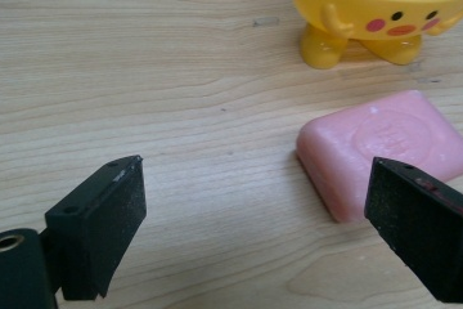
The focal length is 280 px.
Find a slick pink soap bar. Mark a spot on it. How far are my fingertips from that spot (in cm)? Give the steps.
Where the fingertips would meet: pixel (252, 173), depth ≈ 11.4 cm
Slick pink soap bar: pixel (394, 128), depth ≈ 13.9 cm
Forward = object depth − fingertip depth = 13.9 − 11.4 = 2.5 cm
Right of the fingertips ≈ 7.3 cm
Down from the fingertips ≈ -2.1 cm
Straight-line distance = √(forward² + right² + down²) = √(2.5² + 7.3² + (-2.1)²) = 8.0 cm
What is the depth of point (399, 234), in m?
0.080
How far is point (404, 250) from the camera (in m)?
0.078
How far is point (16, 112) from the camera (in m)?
0.164
